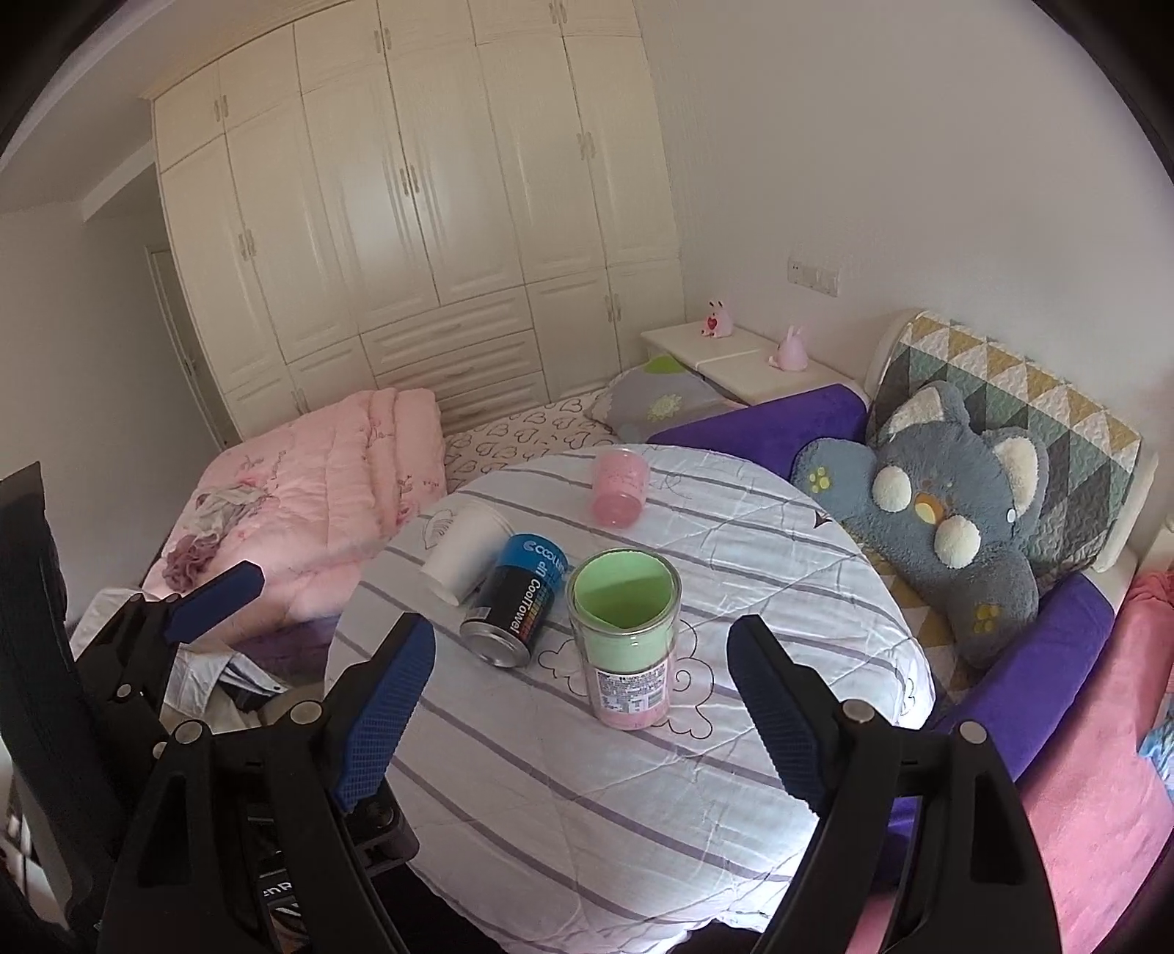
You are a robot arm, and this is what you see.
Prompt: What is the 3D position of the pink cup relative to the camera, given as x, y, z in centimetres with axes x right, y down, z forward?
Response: (4.5, -3.4, 47.9)

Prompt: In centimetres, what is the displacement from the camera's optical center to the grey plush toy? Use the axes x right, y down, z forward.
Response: (64.7, -0.9, 61.1)

